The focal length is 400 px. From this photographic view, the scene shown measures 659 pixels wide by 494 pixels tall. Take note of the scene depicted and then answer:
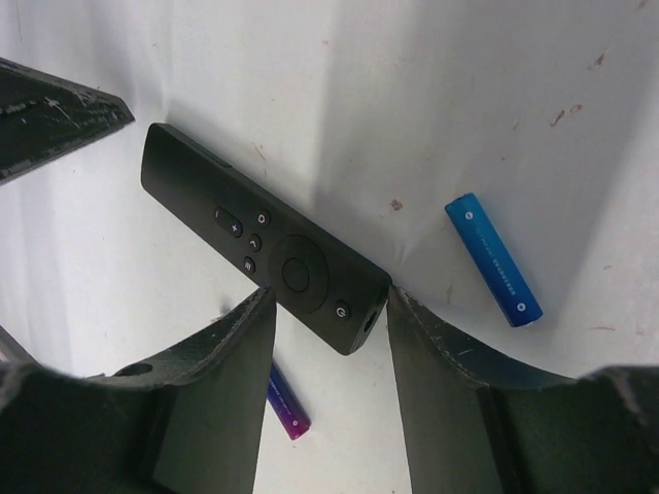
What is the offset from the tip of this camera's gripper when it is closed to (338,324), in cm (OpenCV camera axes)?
(0.3, 1.2, 0.6)

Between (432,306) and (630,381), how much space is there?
0.112 metres

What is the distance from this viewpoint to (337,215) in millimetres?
162

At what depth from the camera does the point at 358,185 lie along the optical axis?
154mm

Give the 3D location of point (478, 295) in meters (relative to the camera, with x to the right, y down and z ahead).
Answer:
(0.048, 0.015, 0.134)

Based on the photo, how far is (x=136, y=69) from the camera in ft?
0.742

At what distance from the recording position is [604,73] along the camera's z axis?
0.105 metres

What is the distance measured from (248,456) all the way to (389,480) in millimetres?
93

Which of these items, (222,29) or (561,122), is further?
(222,29)

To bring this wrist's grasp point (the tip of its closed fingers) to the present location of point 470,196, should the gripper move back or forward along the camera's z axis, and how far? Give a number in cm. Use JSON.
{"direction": "back", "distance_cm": 2.6}

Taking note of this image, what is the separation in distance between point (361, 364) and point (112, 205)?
0.202 m

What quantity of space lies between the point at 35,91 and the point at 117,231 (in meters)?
0.111

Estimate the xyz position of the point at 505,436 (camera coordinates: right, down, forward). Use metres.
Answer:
(0.023, 0.025, 0.053)

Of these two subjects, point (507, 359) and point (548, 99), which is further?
point (548, 99)

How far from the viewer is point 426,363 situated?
86mm

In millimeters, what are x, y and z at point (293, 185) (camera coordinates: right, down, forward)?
(-17, -27, 173)

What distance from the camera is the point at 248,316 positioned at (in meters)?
0.112

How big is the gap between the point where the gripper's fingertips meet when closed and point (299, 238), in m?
0.027

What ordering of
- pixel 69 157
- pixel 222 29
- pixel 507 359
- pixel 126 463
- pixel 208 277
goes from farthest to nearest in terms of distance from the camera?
pixel 69 157 → pixel 208 277 → pixel 222 29 → pixel 507 359 → pixel 126 463

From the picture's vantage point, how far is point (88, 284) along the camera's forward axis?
0.309m

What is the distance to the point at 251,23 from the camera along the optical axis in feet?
0.563

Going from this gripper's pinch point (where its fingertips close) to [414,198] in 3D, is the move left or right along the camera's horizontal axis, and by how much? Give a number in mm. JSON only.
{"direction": "right", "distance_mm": 30}

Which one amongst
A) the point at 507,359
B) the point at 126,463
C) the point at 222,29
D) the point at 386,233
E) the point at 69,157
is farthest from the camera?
the point at 69,157

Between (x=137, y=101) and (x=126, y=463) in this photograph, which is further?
(x=137, y=101)

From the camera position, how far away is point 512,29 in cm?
11.5

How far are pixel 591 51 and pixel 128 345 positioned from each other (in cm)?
30.6

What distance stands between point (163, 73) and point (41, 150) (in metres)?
0.072
